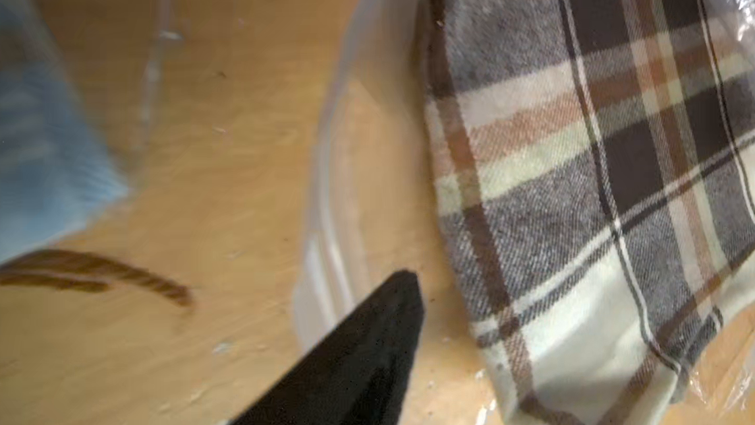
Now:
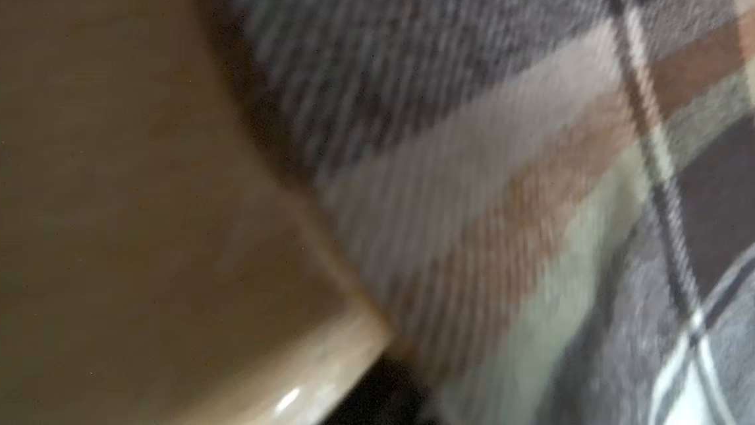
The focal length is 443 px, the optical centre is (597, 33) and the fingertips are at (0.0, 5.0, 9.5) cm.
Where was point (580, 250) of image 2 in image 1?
[545, 150]
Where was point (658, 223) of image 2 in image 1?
[594, 162]
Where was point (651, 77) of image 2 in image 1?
[589, 90]
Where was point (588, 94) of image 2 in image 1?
[559, 91]
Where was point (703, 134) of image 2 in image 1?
[617, 124]
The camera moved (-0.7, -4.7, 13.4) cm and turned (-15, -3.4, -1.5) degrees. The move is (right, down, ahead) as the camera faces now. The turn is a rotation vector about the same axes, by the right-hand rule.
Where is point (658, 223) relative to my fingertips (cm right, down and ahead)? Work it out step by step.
Match in image 1: (594, 162)
Lens distortion: small
Corrected for the turn = (594, 162) rotated by (15, 3.4, 1.5) degrees = (618, 43)
Disparity in y = 43 - 223 = -180 px
Pixels from centre = 43 - 33 = 10 px
Depth = (focal length * move down - pixels from centre * move ahead) / disparity = (443 * (-4.7) - 10 * 13.4) / (-180) = (-2082.1 - 134) / (-180) = -2216.1 / (-180) = 12.3 cm
Right of the camera: about 1.7 cm
Down from the camera: about 4.9 cm
Offset = (right, down, depth) - fingertips = (1.7, 4.9, 12.3) - (0.0, 5.0, 9.5) = (1.7, -0.1, 2.8) cm
Between the fingers? no
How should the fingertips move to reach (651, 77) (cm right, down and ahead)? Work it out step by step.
Match in image 1: (589, 90)
Lens distortion: small
Corrected for the turn = (589, 90) rotated by (15, 3.4, 1.5) degrees = (615, -27)
Disparity in y = -27 - 77 = -104 px
Pixels from centre = -27 - 33 = -60 px
Depth = (focal length * move down - pixels from centre * move ahead) / disparity = (443 * (-4.7) - (-60) * 13.4) / (-104) = (-2082.1 - (-804)) / (-104) = -1278.1 / (-104) = 12.3 cm
Right of the camera = (x - centre x) * depth / focal length = (651 - 597) * 12.3 / 443 = 1.5 cm
Down from the camera = (y - centre y) * depth / focal length = (77 - 33) * 12.3 / 443 = 1.2 cm
Offset = (right, down, depth) - fingertips = (1.5, 1.2, 12.3) - (0.0, 5.0, 9.5) = (1.5, -3.8, 2.8) cm
Between the fingers? no
